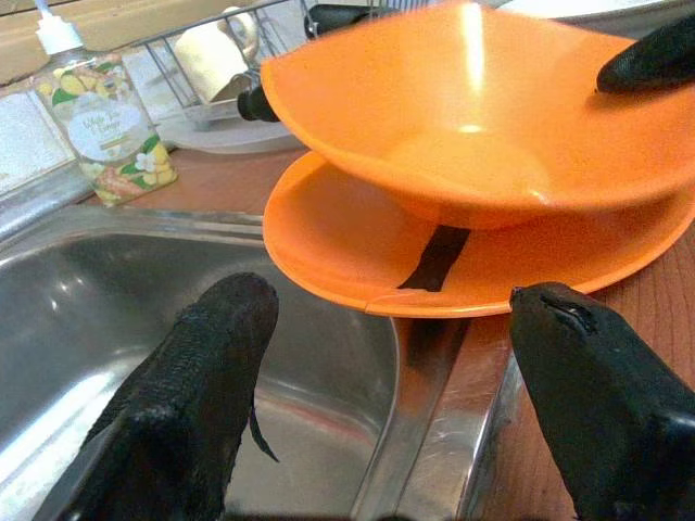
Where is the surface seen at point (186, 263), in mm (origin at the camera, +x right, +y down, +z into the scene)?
(-123, 1, 327)

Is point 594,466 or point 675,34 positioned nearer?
point 594,466

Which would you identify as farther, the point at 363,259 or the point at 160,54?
the point at 160,54

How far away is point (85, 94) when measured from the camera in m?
0.37

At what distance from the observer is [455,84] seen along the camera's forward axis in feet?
0.89

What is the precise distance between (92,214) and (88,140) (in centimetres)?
6.4

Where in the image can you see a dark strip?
(434,256)

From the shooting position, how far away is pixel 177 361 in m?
0.07

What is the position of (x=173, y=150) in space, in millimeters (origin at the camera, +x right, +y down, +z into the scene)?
(-209, -131, 513)

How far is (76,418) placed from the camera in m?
0.39

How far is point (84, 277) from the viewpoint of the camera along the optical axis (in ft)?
1.22

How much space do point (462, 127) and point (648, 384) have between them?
0.23 meters

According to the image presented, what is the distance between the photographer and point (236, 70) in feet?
1.62

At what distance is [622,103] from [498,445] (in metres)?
0.19

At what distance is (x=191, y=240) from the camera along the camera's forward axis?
0.31 meters

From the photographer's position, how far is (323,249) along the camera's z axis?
0.22m

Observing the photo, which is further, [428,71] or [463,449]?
[428,71]

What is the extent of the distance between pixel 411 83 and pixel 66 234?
1.000ft
